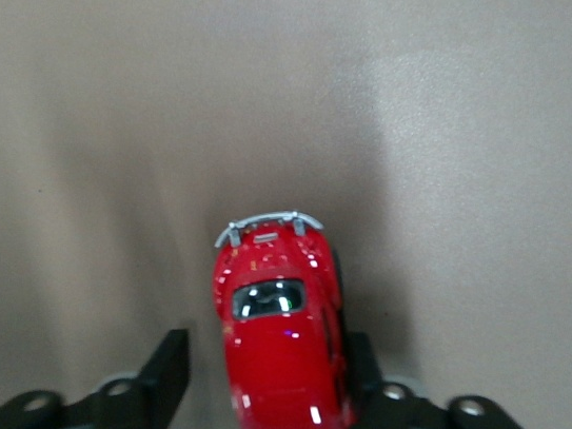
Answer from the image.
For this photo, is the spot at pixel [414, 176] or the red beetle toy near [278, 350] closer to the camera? the red beetle toy near [278, 350]
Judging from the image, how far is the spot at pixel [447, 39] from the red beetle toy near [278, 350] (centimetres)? 11.7 centimetres
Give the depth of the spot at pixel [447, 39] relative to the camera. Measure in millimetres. 137 millimetres
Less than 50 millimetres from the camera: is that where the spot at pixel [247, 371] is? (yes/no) no
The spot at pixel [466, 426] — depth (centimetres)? 9.8 centimetres
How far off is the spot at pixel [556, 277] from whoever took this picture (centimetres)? 14.6 centimetres
